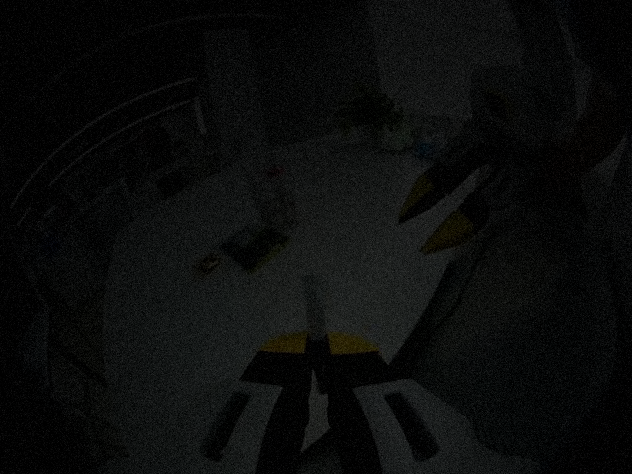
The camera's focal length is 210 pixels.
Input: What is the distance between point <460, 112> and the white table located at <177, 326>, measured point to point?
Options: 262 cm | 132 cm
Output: 262 cm
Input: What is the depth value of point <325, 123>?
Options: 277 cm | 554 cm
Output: 277 cm
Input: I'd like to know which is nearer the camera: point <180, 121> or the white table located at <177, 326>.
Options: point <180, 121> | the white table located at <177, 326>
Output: the white table located at <177, 326>
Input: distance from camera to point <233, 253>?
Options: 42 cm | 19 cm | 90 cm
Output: 42 cm
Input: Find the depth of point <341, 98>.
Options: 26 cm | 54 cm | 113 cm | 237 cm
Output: 237 cm
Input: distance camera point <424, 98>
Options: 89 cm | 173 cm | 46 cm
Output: 173 cm
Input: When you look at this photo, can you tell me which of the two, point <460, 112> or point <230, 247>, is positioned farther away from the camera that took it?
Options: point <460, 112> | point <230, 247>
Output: point <460, 112>
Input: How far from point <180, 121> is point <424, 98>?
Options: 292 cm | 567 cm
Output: 567 cm
